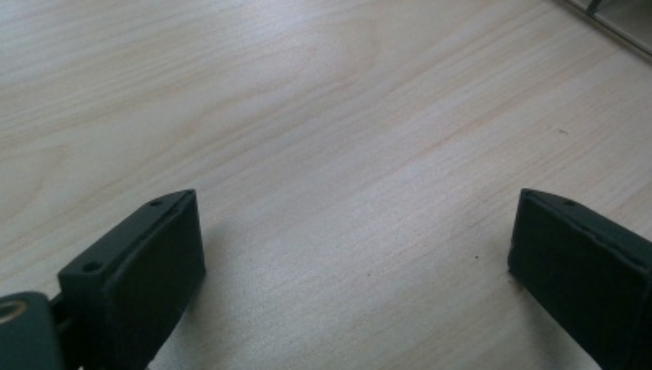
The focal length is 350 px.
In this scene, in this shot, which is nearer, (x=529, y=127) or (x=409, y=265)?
(x=409, y=265)

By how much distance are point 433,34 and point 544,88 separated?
4.9 cm

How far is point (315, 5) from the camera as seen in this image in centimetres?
15.8

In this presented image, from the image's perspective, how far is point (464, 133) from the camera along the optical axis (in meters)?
0.13

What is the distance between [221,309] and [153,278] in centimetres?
3.5

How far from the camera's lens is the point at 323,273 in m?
0.10

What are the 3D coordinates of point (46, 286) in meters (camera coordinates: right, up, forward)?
(-0.082, -0.030, 0.101)

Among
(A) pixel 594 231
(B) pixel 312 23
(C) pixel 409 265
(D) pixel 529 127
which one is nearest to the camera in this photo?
(A) pixel 594 231

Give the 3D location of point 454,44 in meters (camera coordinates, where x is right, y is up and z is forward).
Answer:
(0.054, 0.059, 0.147)

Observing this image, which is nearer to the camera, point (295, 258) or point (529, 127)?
point (295, 258)

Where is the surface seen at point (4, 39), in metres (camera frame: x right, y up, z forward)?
(-0.137, 0.062, 0.146)

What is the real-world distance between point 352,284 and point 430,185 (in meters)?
0.04

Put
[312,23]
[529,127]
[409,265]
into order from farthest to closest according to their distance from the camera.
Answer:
[312,23] → [529,127] → [409,265]

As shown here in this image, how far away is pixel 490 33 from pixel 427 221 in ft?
0.31

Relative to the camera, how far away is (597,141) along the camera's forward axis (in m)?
0.13

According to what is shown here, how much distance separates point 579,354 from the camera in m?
0.09

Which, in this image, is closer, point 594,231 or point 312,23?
point 594,231

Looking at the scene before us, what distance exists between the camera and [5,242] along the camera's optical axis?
0.350 feet

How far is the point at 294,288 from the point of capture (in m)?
0.10

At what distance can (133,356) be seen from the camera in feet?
0.21

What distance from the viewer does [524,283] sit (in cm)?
9.4

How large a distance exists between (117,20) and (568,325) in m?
0.19

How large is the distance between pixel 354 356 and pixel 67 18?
0.18m
